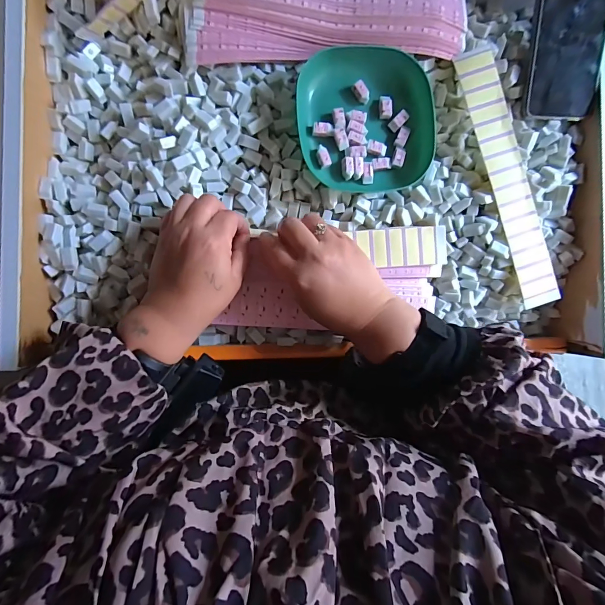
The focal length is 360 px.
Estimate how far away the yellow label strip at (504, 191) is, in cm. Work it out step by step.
Endpoints: (471, 51), (544, 304)
Actual size ≈ 27.3 cm
Size in the image = √((544 − 471)² + (304 − 51)²) = 263 px
Distance = focal length × actual size ÷ size in the image = 360 × 27.3 ÷ 263 = 37.4 cm
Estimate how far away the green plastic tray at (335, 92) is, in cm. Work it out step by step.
Endpoints: (365, 46), (365, 193)
Actual size ≈ 14.7 cm
Size in the image = 193 − 46 = 147 px
Distance = focal length × actual size ÷ size in the image = 360 × 14.7 ÷ 147 = 36.0 cm
